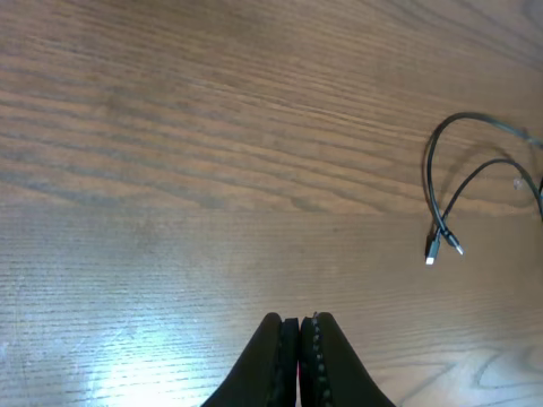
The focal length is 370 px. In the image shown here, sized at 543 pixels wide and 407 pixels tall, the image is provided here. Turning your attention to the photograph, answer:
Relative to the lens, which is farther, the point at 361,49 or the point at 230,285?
the point at 361,49

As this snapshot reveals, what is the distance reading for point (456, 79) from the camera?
388mm

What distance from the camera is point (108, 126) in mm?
267

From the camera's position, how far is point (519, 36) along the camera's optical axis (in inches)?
16.64

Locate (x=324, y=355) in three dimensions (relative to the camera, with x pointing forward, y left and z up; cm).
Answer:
(7.0, -1.0, -2.9)

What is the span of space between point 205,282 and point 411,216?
0.222m

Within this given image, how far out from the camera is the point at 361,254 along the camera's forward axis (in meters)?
0.360

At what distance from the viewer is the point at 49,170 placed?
0.842ft

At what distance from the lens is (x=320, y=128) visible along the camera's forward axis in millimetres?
331

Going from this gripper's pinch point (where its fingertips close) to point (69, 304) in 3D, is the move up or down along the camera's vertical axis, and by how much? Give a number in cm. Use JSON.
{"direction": "down", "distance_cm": 3.8}

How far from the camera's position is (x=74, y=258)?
0.267m

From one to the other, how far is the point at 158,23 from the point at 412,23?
24.5cm

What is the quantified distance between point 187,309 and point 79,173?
13.0cm

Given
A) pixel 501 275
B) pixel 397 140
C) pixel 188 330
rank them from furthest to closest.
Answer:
pixel 501 275, pixel 397 140, pixel 188 330

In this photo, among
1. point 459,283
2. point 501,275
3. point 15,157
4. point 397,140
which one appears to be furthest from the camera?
point 501,275

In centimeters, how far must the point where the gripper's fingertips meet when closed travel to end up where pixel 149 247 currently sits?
21.4

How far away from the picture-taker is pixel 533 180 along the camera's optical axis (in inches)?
17.93

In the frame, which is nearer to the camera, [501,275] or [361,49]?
[361,49]

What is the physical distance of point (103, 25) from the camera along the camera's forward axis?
0.261 m

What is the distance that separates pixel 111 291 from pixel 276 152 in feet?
0.551

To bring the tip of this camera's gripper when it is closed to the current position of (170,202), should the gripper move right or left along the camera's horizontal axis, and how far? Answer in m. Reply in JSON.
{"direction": "left", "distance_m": 0.083}

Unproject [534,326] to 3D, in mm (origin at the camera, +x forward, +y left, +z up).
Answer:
(485, -370, -173)

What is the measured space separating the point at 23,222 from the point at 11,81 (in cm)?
9.0

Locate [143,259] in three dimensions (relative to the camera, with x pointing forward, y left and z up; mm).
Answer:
(284, 96, -42)

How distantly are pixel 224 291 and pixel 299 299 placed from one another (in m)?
0.072

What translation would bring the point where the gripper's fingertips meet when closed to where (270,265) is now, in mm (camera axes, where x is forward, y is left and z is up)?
(229, 6, -20)
